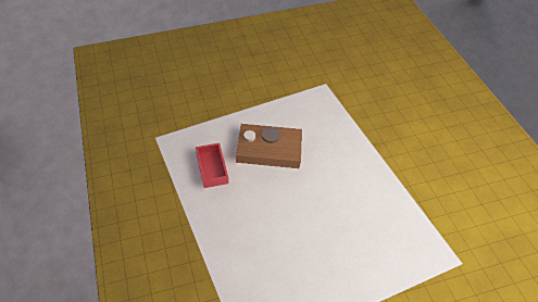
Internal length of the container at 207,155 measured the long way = 0.07 m
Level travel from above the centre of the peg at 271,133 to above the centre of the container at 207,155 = 0.13 m
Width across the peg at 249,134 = 0.02 m
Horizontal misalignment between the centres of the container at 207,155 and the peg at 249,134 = 0.09 m
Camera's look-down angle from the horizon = 53°
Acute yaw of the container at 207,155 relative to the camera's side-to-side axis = 75°
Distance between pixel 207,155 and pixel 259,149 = 0.10 m
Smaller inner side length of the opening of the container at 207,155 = 0.04 m
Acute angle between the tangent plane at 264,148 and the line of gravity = 88°
